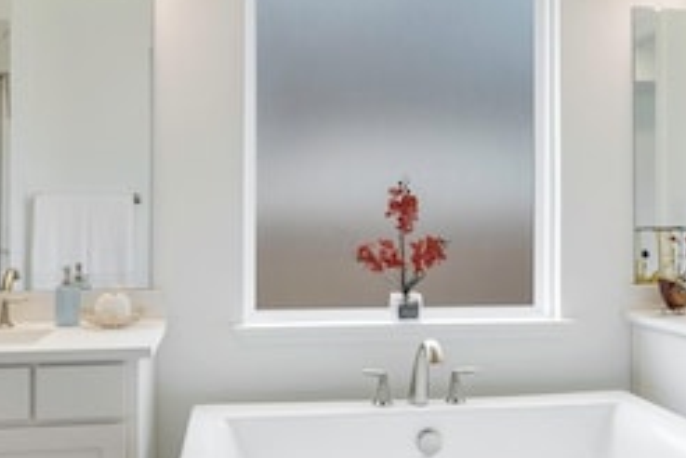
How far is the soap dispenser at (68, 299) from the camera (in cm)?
261.9
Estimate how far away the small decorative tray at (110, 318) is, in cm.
259.5
